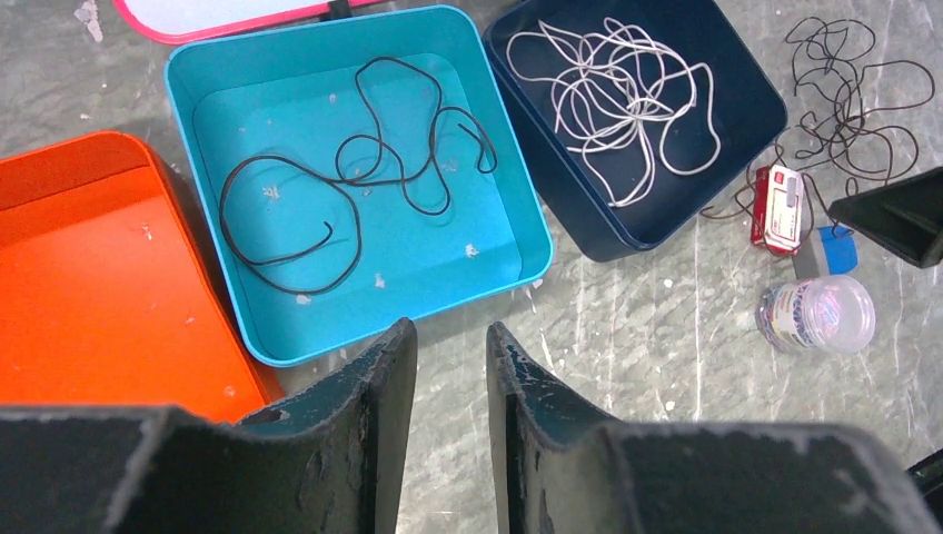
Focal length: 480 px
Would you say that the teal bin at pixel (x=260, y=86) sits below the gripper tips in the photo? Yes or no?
no
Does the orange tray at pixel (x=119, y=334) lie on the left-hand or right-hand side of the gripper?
left
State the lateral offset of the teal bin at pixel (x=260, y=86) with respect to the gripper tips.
5.3 inches left
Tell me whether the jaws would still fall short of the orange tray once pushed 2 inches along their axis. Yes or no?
yes
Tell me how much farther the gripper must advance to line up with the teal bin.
about 8.4 inches
